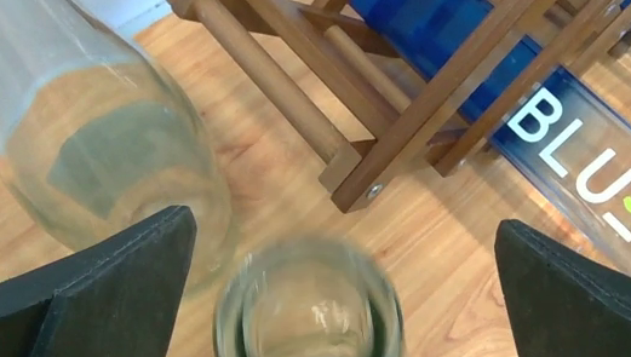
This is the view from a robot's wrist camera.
[request] Taking depth into account, what's the distance between the spot at pixel 363,90 and the spot at pixel 493,337 in cm?
[reply] 20.2
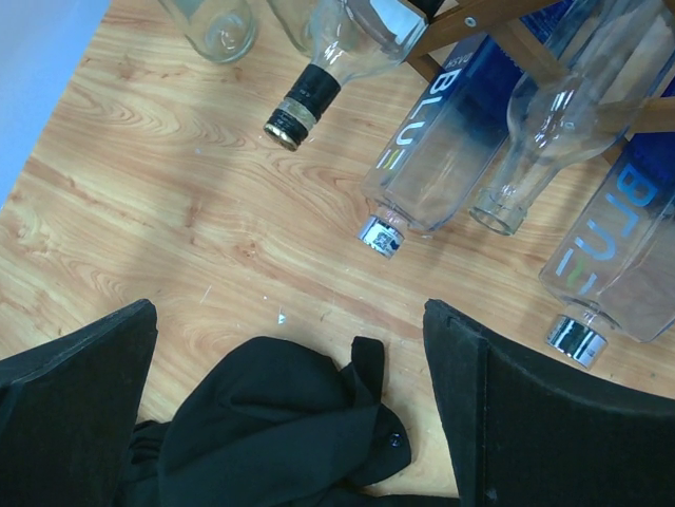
[request] Taking depth into account, what's the distance between the spot at pixel 446,463 and the spot at pixel 123,242 in cm?
[reply] 42.3
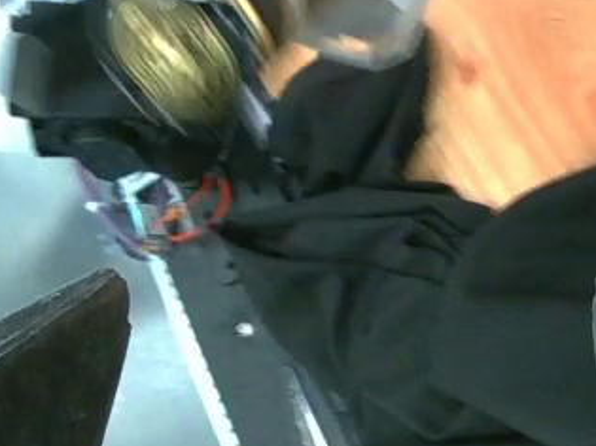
[request] Taking depth into account, what's the distance between the spot at pixel 472,127 and the spot at pixel 455,33 in cm?
[reply] 6.0
